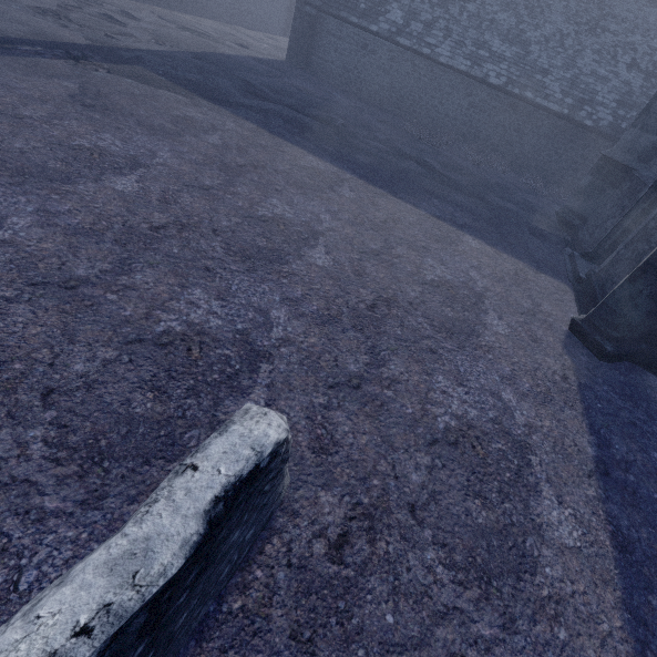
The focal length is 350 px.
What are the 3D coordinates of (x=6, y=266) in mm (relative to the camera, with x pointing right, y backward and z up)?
(-3436, -3881, 663)

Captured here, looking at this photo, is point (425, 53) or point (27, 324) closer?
point (27, 324)

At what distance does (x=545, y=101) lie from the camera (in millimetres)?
16531

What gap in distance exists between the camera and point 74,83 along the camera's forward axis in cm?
819

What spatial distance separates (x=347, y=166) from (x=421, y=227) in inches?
125

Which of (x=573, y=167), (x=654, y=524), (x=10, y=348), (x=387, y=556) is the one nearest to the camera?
(x=387, y=556)

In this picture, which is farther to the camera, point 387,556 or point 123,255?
point 123,255

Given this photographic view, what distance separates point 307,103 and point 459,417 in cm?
1447

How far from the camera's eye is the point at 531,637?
2771 mm

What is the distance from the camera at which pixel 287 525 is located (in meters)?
2.85

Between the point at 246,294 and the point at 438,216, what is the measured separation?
659cm

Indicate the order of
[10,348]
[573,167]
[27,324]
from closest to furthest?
[10,348]
[27,324]
[573,167]

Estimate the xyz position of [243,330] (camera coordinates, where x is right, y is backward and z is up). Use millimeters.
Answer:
(-1007, -4237, -26)

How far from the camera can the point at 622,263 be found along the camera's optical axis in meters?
7.78

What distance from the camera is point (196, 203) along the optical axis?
603 centimetres

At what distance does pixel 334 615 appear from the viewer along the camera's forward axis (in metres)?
2.51

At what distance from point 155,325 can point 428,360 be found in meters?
3.43

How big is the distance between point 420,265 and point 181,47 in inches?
587

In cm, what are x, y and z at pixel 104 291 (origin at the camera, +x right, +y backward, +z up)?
(-250, -403, 41)

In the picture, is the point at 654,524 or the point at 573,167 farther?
the point at 573,167

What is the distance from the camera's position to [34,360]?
3.22 m

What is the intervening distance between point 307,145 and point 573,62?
52.2 feet

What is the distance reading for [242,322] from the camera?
14.2 feet
